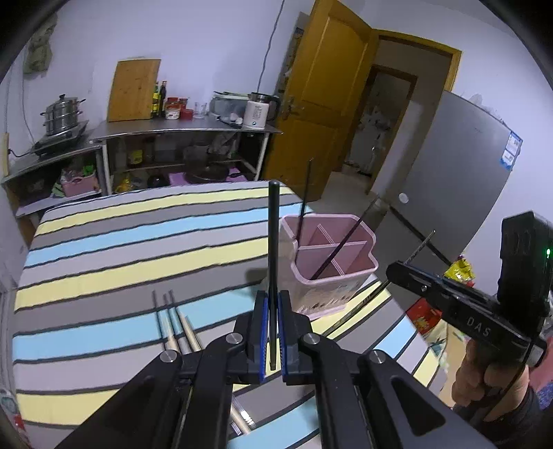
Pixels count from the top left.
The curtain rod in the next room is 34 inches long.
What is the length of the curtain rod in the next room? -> The curtain rod in the next room is 34 inches long.
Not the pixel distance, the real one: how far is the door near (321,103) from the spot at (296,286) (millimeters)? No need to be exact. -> 1639 millimetres
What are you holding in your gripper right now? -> I'm holding a long, thin black stick upright between my gripper tips.
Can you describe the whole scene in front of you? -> I see a kitchen with a table covered in a striped cloth, with a pink and white divided container and some thin sticks on it. Behind the table are a counter with a pot, a cutting board and a kettle, plus an open wooden door and a grey fridge-like appliance. On the right, a person's hand is holding another black gripper device.
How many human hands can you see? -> I can see one human hand.
